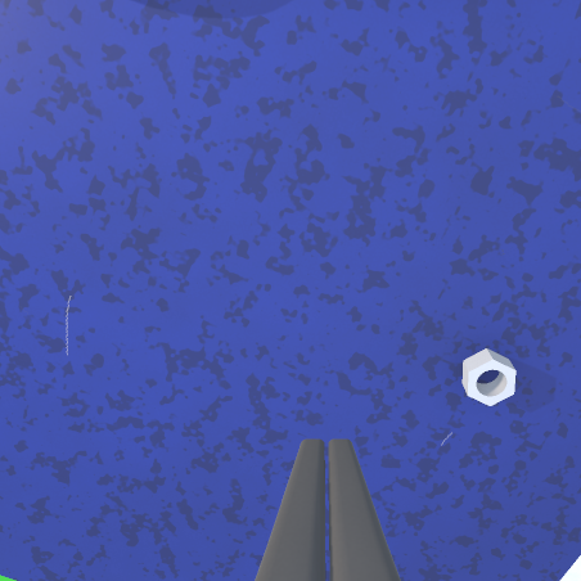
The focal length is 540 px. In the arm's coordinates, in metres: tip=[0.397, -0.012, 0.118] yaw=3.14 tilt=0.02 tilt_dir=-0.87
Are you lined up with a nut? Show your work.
Nut: pixel (492, 387)
Where the gripper would land: (328, 337)
Gap right in the picture: about 0.058 m
Gap up in the picture: about -0.018 m
Picture right, in the arm's axes = (cos(yaw), sin(yaw)) = (cos(3.14), sin(3.14)) = (-1.000, 0.002)
Picture up, in the arm's axes = (-sin(yaw), cos(yaw)) = (-0.002, -1.000)
Move = gap right * picture right + gap up * picture up = 0.058 * (-1.000, 0.002) + (-0.018) * (-0.002, -1.000) = (-0.058, 0.018) m
Target = tip + move = (0.397, -0.012) + (-0.058, 0.018) = (0.339, 0.006) m
Length of the move = sqrt((-0.058)^2 + 0.018^2) = 0.061 m
Lined up (within 0.02 m)? 0.061 >= 0.02, so no
